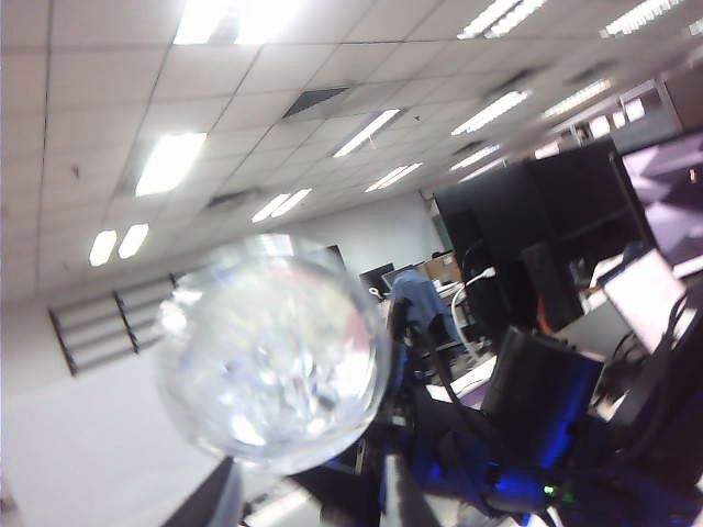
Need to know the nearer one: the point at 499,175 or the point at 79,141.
point at 499,175
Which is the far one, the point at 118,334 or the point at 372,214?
point at 372,214
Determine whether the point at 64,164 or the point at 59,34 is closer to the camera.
point at 59,34
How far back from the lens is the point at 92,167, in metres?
3.84
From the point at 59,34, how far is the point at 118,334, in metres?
4.38
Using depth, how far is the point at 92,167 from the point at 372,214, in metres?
3.96
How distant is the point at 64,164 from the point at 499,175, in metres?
3.43
